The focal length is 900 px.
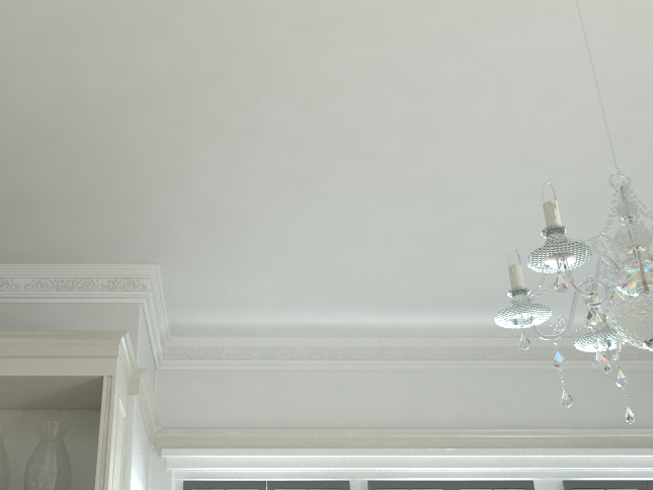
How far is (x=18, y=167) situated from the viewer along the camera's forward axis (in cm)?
352

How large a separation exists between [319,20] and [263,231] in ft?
4.21

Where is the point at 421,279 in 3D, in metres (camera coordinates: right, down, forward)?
(0.47, 0.17, 4.47)

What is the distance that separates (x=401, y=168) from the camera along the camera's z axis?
3.66 metres

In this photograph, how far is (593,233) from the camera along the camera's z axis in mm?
4167

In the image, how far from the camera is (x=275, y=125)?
339 centimetres

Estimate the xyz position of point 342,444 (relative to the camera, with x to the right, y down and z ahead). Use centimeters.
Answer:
(9, 106, 474)

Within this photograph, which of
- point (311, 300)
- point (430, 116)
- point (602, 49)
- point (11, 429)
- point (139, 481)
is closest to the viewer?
point (602, 49)

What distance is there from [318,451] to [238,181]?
5.59 ft

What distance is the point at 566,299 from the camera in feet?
15.5

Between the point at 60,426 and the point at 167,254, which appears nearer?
the point at 60,426

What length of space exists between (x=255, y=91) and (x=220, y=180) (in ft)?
1.84

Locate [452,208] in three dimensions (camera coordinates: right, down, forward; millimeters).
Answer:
(536, -157, 3932)

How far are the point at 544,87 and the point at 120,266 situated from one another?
81.6 inches

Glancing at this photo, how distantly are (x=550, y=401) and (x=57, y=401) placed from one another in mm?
2673

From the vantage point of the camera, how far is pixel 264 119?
11.0ft

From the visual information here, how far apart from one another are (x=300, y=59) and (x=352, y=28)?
217 millimetres

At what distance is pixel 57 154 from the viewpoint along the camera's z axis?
3.46m

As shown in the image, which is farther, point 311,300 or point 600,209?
point 311,300

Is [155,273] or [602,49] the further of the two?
[155,273]

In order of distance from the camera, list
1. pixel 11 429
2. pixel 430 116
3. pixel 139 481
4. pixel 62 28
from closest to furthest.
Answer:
pixel 62 28
pixel 430 116
pixel 11 429
pixel 139 481

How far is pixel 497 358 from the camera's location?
5.05m

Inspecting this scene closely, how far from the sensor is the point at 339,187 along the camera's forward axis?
12.3 feet
